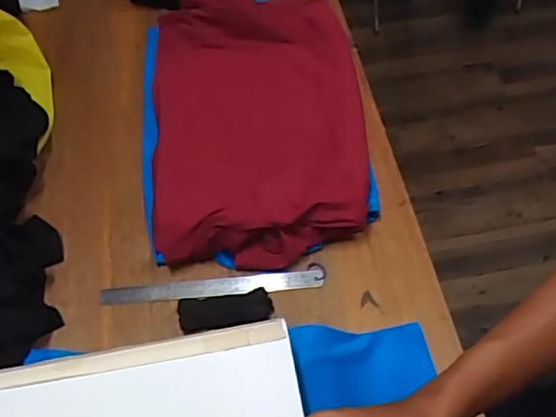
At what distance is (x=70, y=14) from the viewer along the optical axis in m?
1.250

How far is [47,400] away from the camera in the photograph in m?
0.581

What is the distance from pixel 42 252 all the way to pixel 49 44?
1.581 feet

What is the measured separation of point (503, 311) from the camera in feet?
5.197

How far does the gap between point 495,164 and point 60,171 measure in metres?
1.442

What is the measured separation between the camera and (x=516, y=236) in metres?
1.740

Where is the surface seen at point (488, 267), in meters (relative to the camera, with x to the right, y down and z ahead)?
(0.663, 0.184, 1.706)

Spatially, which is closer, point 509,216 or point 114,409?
point 114,409

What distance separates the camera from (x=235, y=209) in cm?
82.6

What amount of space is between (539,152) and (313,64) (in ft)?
3.882

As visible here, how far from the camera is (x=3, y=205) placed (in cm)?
88.5

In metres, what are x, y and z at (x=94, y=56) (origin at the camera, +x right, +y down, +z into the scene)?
(-0.341, -0.278, 1.188)

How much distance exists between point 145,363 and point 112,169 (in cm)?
50.1

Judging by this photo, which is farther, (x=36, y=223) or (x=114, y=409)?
(x=36, y=223)

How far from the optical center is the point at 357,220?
2.755 ft

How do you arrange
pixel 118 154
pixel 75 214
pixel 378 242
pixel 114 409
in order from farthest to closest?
pixel 118 154
pixel 75 214
pixel 378 242
pixel 114 409

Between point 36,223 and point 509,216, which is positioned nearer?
point 36,223

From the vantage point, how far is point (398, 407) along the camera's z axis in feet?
1.258

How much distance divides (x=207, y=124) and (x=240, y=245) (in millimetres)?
294

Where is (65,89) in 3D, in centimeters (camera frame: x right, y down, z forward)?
(-37.0, -20.2, 110.8)

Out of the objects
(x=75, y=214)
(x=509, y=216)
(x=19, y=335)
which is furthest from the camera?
(x=509, y=216)

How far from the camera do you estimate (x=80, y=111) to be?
1090 millimetres

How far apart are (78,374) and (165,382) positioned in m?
0.090
